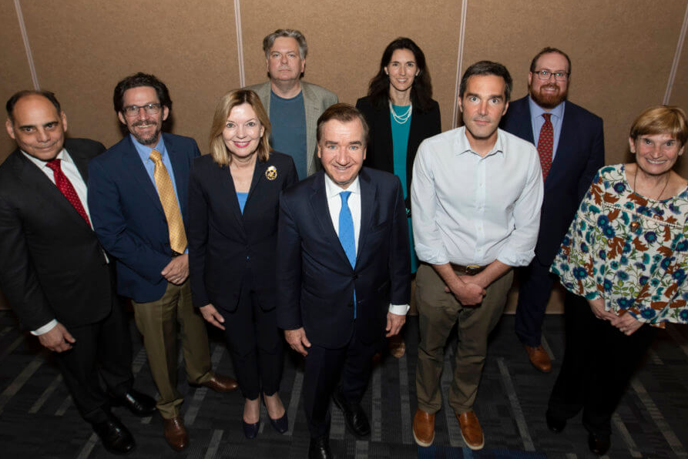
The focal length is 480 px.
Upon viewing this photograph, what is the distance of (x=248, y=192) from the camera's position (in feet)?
7.32

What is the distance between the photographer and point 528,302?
3243 mm

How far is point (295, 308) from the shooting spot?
219 cm

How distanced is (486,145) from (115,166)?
1757mm

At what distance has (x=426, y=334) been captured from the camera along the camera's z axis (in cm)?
257

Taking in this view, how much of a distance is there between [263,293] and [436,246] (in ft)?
2.89

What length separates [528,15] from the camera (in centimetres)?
299

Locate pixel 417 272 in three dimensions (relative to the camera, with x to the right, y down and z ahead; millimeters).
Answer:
(402, 232, 2582)

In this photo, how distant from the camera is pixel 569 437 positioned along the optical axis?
2.69 meters

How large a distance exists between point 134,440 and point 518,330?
8.35ft

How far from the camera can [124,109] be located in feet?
7.69

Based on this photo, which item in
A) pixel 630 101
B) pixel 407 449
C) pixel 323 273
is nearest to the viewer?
pixel 323 273

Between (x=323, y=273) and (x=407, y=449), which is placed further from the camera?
(x=407, y=449)

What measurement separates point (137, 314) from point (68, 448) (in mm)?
893

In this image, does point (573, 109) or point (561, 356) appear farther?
point (561, 356)

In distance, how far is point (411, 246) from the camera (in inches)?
123

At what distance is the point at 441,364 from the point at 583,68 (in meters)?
2.14

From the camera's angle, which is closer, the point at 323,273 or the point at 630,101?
the point at 323,273

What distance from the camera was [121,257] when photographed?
238 cm

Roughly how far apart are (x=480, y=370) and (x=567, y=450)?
2.12 ft

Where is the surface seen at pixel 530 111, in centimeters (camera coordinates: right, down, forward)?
(109, -69, 277)

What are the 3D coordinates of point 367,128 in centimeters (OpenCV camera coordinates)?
(10, -43, 202)

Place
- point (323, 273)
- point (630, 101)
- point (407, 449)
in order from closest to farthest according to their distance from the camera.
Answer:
point (323, 273) → point (407, 449) → point (630, 101)
